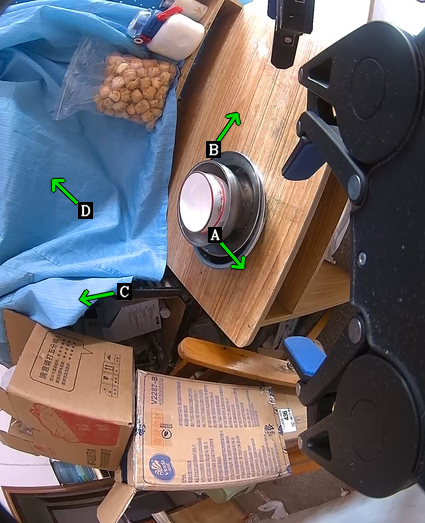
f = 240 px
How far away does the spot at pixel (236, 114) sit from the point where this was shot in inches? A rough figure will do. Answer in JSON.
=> {"estimate_in": 15}
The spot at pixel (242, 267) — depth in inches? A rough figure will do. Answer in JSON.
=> {"estimate_in": 14}
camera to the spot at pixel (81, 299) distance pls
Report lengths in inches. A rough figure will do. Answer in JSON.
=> {"estimate_in": 14}
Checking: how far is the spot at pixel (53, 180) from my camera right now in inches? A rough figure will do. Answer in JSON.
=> {"estimate_in": 15}
